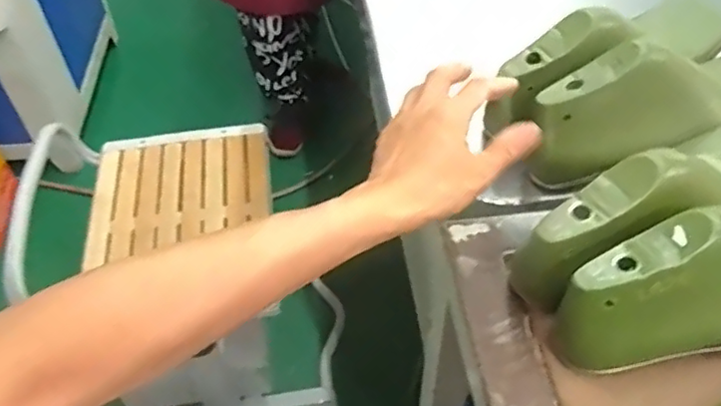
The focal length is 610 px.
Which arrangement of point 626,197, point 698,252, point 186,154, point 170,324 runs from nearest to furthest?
1. point 170,324
2. point 698,252
3. point 626,197
4. point 186,154

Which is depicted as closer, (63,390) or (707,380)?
(63,390)

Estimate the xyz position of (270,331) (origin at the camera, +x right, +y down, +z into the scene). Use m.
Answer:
(-0.181, 0.262, 1.213)

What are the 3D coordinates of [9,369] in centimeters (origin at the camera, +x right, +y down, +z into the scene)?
(-15.6, 7.4, 26.3)

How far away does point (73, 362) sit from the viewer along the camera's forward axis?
28.0 cm

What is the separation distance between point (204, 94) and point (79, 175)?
20.06 inches

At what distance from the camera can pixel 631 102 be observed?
476 millimetres

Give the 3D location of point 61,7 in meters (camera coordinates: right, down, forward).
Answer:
(-0.792, -0.510, 1.669)

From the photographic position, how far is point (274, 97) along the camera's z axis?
1.664 metres

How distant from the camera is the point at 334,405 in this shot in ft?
3.542

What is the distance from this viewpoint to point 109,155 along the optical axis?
103.7cm

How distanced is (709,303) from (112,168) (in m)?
0.925

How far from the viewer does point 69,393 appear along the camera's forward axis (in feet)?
0.918

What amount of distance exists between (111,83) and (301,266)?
6.196 feet

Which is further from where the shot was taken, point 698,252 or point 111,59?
point 111,59

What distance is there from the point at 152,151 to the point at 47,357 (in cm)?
81.7

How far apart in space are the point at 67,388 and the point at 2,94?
1.364 meters

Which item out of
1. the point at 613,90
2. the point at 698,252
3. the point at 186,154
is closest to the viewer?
the point at 698,252

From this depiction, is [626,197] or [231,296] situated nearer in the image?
[231,296]

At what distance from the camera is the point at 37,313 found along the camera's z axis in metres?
0.279

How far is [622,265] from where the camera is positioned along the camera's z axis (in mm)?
354

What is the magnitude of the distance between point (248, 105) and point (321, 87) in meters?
0.304

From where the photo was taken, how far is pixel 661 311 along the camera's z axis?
0.355m
